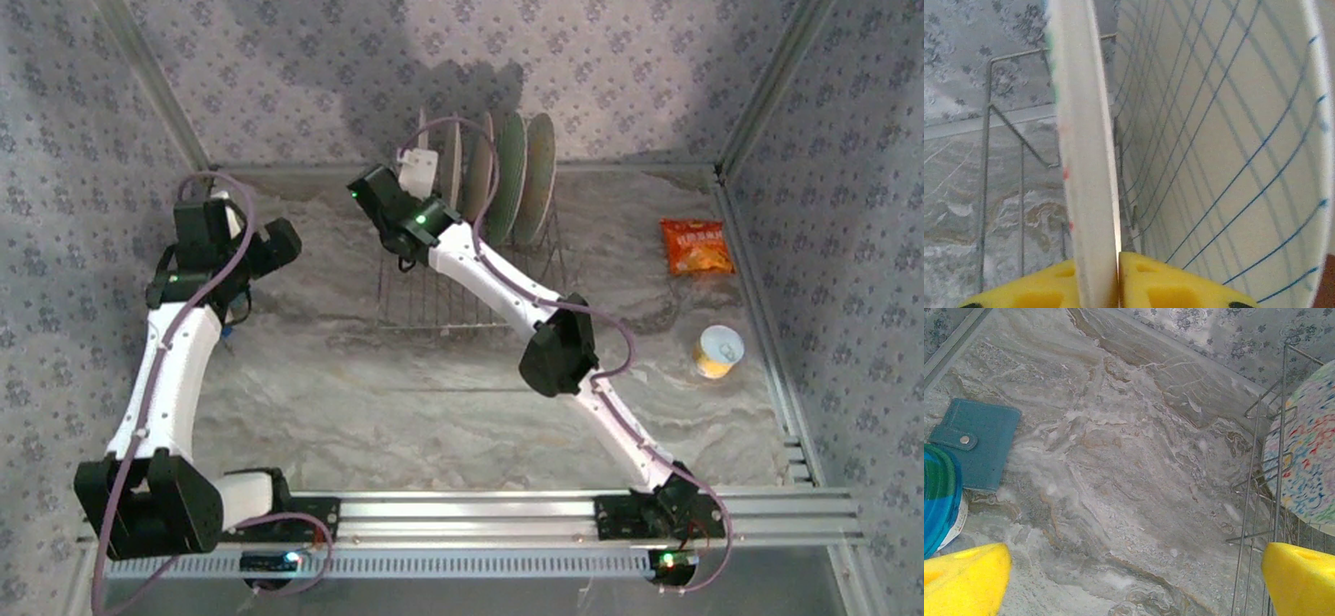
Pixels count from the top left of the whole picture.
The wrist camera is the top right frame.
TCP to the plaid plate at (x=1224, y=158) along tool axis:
5.3cm
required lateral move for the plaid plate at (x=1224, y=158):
right
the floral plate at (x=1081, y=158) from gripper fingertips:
4.9cm
